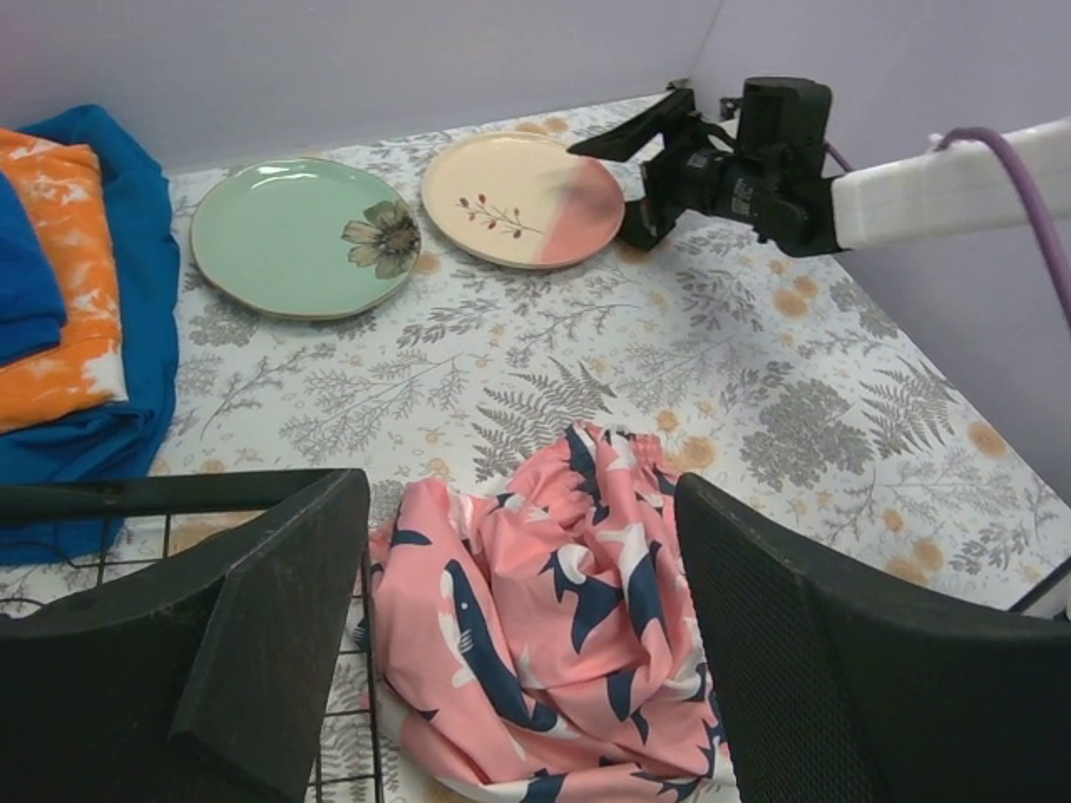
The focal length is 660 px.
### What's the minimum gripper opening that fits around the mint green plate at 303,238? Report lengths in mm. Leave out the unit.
196

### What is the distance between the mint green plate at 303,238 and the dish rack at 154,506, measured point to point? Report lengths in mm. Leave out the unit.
289

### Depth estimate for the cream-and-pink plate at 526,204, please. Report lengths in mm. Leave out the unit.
695

